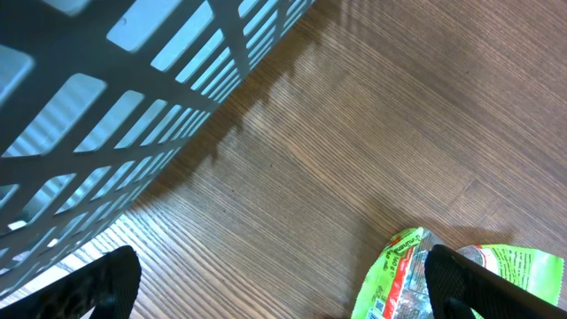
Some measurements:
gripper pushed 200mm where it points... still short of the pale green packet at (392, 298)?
No
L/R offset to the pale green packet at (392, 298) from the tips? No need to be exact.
98mm to the right
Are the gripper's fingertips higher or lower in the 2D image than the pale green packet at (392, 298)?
Higher
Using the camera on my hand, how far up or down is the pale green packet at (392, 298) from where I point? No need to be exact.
152mm down
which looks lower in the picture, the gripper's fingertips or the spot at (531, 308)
The spot at (531, 308)
